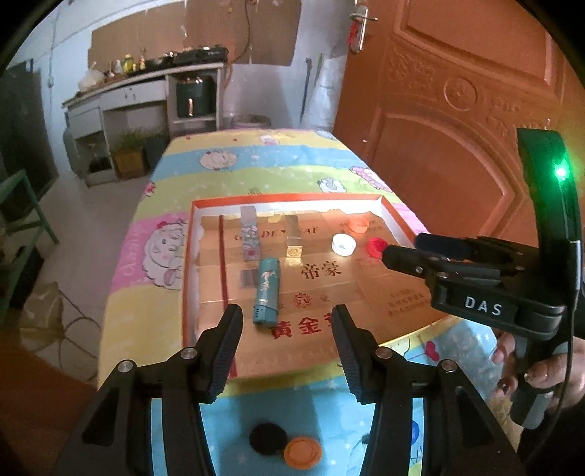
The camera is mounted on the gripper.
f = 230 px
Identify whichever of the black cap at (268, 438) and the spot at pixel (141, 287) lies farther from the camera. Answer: The spot at pixel (141, 287)
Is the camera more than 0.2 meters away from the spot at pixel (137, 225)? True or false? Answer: True
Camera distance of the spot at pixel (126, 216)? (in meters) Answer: 1.070 meters
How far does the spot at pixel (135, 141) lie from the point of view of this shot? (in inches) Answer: 47.7 inches
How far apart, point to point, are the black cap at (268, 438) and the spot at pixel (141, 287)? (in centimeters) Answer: 20.5 centimeters
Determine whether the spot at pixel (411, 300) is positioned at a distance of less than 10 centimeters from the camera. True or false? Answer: False
